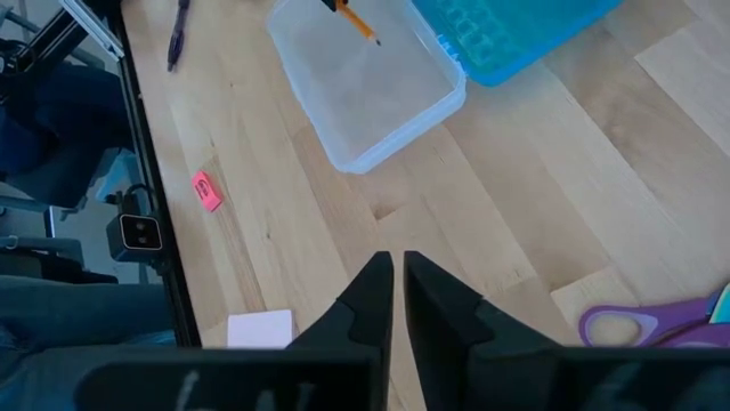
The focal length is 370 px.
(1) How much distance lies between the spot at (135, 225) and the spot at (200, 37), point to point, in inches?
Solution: About 10.4 inches.
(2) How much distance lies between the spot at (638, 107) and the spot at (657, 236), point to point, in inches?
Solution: About 3.7 inches.
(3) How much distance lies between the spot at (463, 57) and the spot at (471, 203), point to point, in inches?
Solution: About 5.1 inches.
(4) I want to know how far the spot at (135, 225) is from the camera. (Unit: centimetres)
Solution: About 40.9 centimetres.
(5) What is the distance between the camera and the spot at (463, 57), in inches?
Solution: About 12.8 inches.
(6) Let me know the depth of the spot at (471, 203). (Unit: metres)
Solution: About 0.301 metres.
